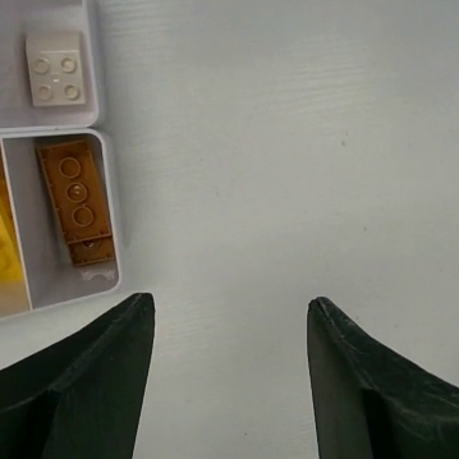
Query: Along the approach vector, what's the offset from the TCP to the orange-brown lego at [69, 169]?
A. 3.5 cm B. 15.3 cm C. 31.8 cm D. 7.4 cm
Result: B
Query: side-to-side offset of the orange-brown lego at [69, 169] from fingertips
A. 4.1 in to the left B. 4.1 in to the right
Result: A
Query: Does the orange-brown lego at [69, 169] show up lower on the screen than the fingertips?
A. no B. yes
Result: A
